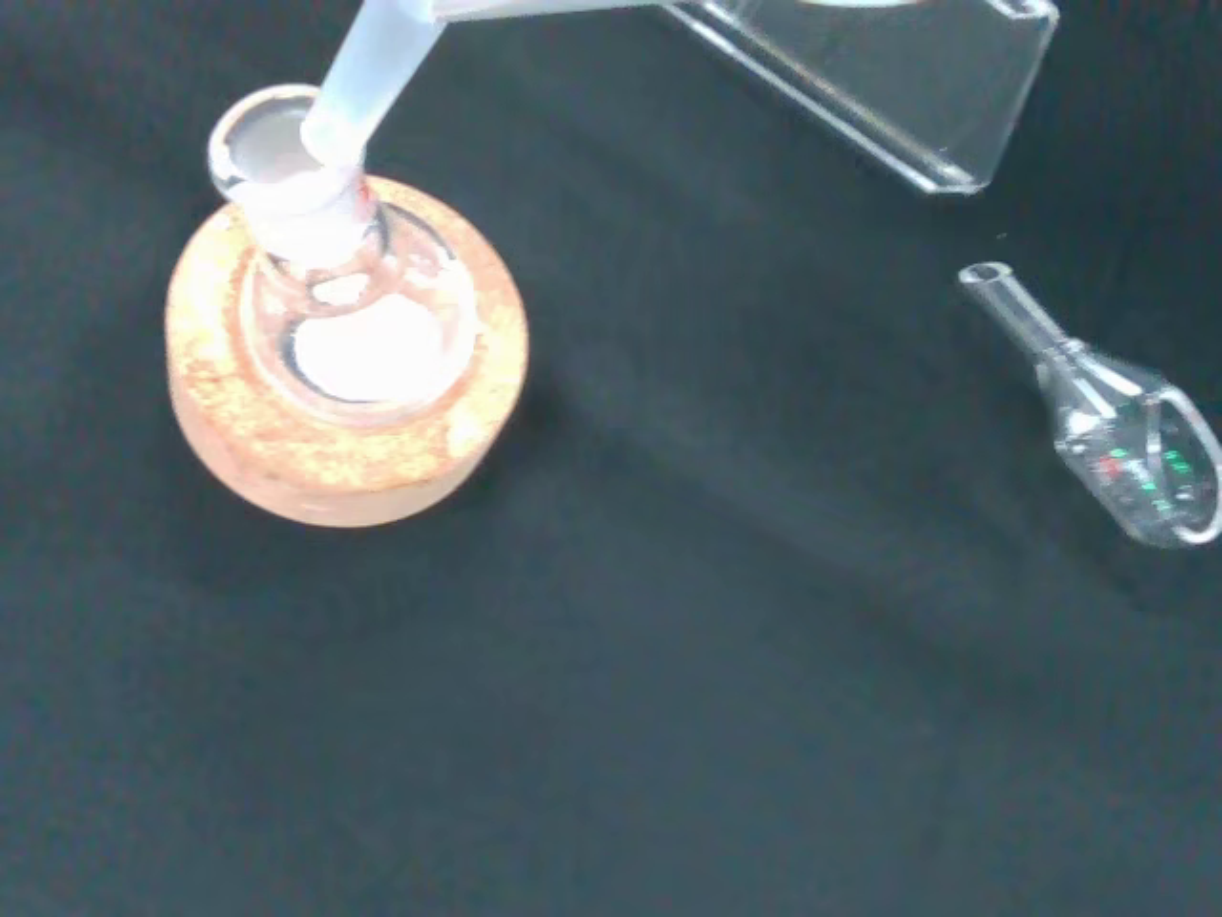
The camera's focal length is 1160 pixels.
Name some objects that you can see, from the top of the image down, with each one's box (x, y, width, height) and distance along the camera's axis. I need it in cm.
clear plastic tray: [666, 0, 394, 195], 39.3 cm
cork ring stand: [166, 178, 363, 349], 24.6 cm
clear pear-shaped flask: [959, 262, 263, 286], 35.1 cm

